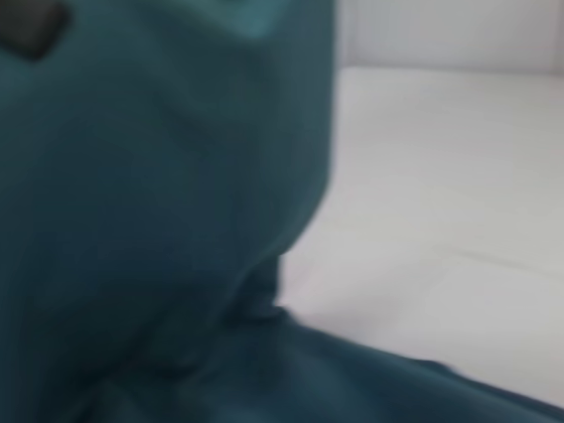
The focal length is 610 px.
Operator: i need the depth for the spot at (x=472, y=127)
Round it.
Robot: 73 centimeters
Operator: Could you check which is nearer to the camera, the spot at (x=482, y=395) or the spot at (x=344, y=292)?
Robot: the spot at (x=482, y=395)
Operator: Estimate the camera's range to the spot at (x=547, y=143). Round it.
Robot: 65 centimeters
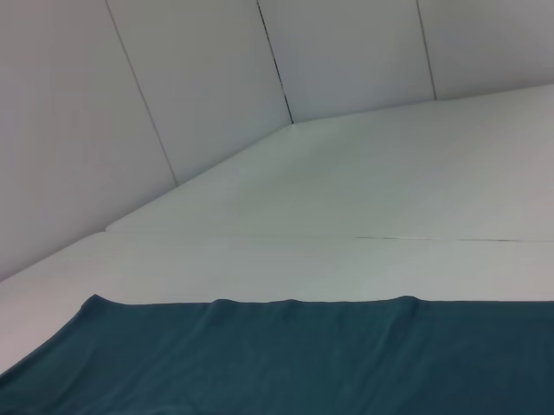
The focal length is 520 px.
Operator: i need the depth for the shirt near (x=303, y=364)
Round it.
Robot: 40 centimeters
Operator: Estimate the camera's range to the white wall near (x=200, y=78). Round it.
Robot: 113 centimeters
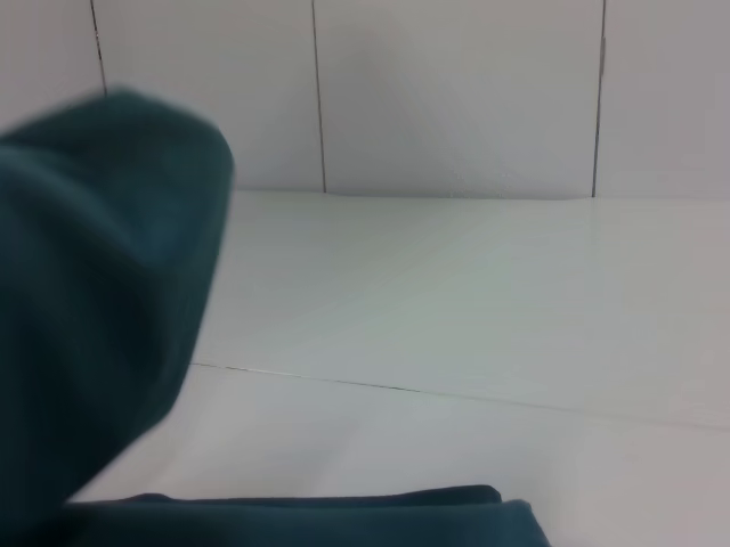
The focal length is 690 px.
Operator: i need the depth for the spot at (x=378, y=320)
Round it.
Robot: 55 centimeters
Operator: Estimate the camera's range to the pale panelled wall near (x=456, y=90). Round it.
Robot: 95 centimeters
